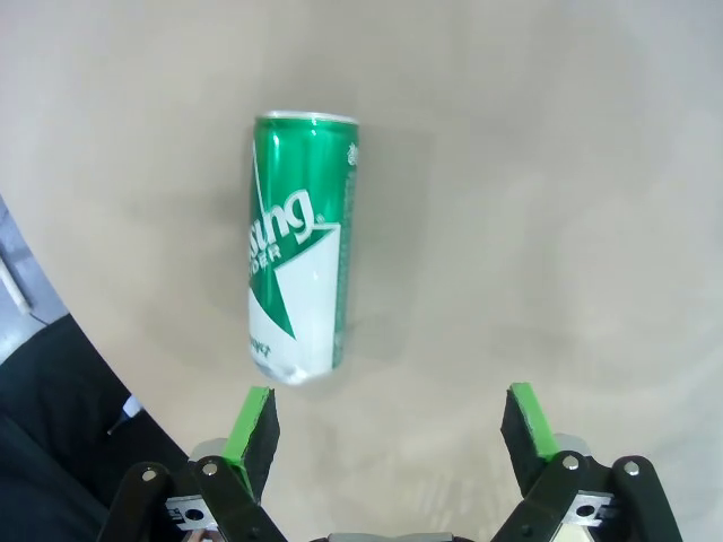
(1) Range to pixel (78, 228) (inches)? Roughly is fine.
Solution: 10 in
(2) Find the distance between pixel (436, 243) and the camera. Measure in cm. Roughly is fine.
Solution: 23 cm
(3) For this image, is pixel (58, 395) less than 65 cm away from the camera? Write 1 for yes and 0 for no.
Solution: 1
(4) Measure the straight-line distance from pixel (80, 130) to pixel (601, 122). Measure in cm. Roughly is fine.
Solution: 34 cm
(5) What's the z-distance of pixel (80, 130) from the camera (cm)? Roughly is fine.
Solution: 22 cm
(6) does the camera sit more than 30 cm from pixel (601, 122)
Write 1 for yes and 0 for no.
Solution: 0
